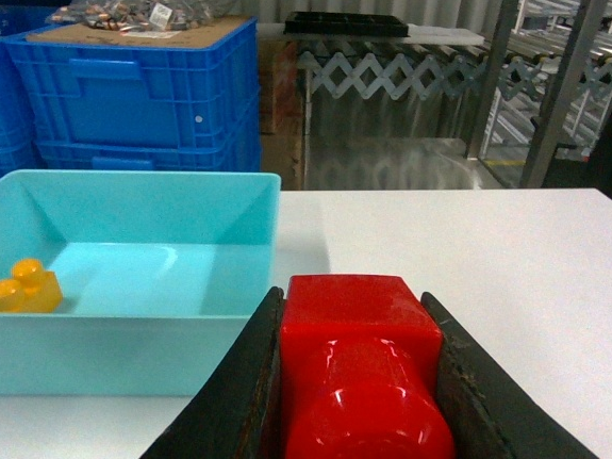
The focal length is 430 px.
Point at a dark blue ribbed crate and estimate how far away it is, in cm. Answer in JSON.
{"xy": [105, 96], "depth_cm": 66.0}
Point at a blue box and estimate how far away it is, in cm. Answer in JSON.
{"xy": [160, 256], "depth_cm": 52.5}
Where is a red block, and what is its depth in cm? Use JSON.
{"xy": [359, 339], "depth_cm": 8.2}
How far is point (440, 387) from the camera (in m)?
0.08
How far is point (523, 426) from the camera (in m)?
0.06
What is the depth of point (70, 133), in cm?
69.7
